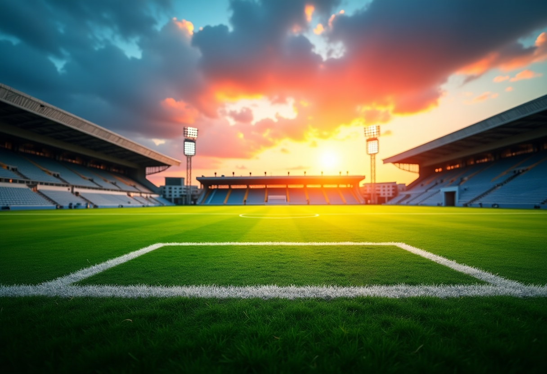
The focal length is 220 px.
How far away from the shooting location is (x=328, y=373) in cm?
130

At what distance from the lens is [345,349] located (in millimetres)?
1482

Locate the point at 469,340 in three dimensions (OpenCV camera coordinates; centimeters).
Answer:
(138, 108, 158)

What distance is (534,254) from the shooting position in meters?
4.06

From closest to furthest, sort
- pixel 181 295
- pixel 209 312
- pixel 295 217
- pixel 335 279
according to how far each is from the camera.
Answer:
pixel 209 312, pixel 181 295, pixel 335 279, pixel 295 217

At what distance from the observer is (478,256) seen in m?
4.03

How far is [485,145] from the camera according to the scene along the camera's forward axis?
32.9 m

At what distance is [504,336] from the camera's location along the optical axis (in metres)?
1.62

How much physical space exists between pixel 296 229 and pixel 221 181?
46.5 m

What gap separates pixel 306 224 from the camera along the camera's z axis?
9.28 meters

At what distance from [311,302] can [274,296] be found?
0.41 metres

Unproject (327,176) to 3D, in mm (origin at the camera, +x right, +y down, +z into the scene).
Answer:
(11941, -2248, 49875)

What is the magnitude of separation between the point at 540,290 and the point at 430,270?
3.35 feet

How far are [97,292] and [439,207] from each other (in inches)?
1269

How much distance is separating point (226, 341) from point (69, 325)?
1.33 metres

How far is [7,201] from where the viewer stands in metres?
22.7

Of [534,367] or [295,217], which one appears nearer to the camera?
[534,367]

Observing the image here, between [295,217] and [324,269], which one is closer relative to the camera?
[324,269]

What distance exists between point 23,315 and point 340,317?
2800 millimetres

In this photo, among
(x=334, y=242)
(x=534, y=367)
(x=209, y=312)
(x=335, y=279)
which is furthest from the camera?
(x=334, y=242)

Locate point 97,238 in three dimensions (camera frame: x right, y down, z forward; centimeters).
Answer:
(-482, 142, 614)

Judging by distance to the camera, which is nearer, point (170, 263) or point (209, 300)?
point (209, 300)

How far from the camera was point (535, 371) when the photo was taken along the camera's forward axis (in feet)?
4.27
